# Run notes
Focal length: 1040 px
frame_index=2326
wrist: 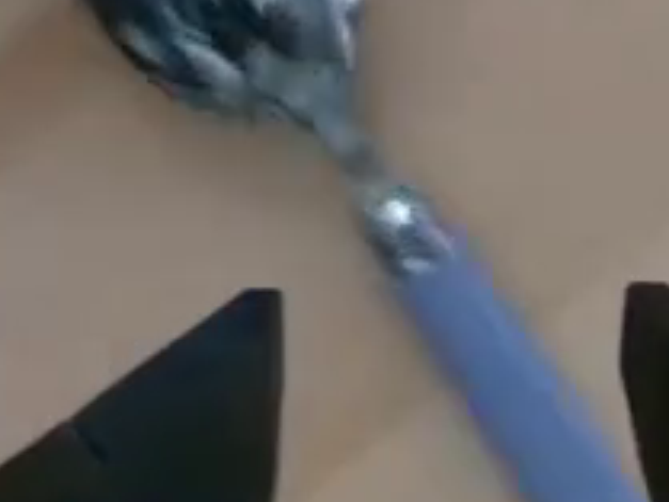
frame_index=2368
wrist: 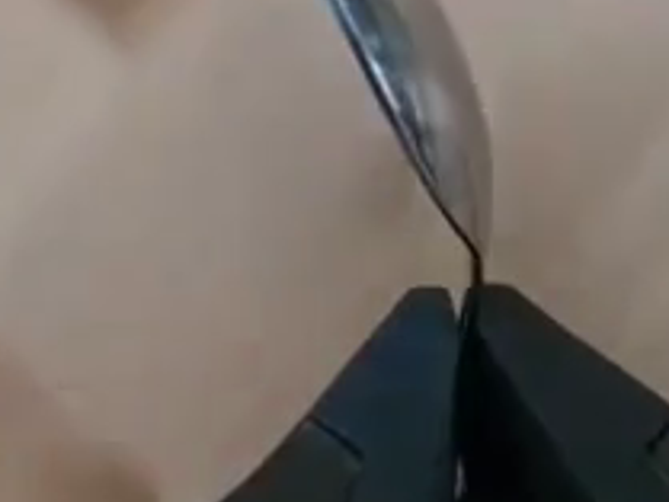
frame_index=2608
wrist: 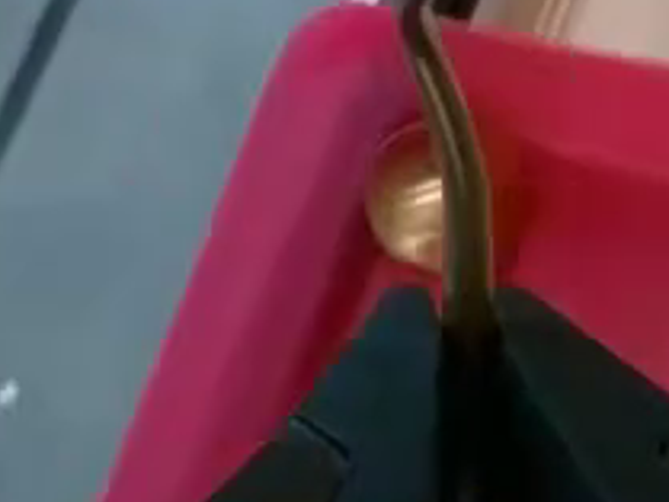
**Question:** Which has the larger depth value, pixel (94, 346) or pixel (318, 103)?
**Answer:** Pixel (94, 346).

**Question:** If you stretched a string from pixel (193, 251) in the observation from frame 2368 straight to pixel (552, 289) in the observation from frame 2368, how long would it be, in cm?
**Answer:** 4.4 cm.

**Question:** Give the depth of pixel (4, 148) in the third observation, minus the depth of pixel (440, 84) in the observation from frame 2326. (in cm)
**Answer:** 161.8 cm.

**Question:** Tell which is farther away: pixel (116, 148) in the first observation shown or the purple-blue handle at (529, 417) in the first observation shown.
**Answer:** The purple-blue handle at (529, 417) in the first observation shown.

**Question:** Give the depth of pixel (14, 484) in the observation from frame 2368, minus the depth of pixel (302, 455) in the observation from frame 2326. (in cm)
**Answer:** -4.6 cm.

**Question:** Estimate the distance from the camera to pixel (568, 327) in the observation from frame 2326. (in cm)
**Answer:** 17.9 cm.

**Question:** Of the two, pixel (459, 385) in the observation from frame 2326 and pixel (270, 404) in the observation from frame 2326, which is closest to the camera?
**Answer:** Pixel (270, 404) in the observation from frame 2326.

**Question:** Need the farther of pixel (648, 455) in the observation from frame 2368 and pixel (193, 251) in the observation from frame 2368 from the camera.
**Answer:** Pixel (193, 251) in the observation from frame 2368.

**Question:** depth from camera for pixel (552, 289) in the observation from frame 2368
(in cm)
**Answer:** 12.6 cm.

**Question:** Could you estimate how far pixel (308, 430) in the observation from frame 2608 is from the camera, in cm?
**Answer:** 7.3 cm.

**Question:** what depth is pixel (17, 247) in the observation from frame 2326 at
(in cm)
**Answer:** 15.5 cm.

